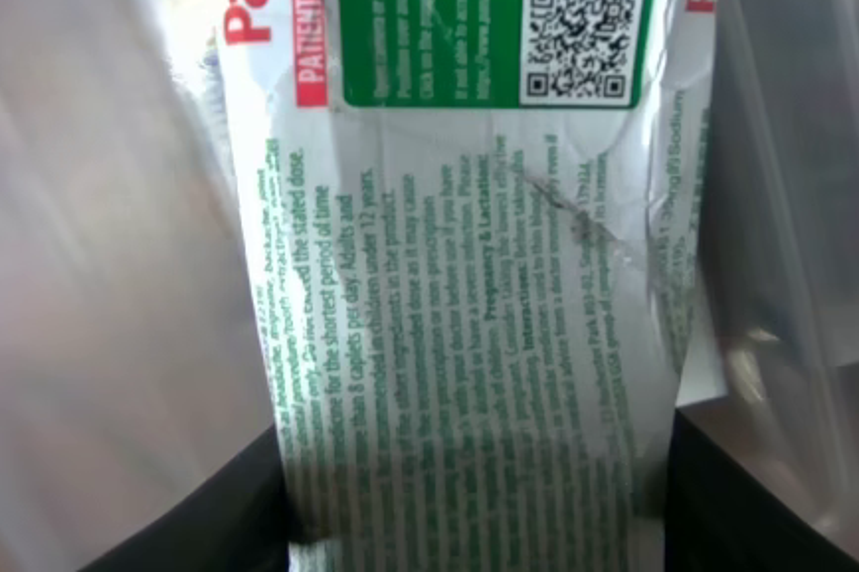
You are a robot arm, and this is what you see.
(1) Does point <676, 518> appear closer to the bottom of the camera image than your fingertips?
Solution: yes
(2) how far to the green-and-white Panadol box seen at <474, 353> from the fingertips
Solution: about 32 millimeters
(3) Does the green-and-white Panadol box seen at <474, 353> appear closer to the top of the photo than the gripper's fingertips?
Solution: yes
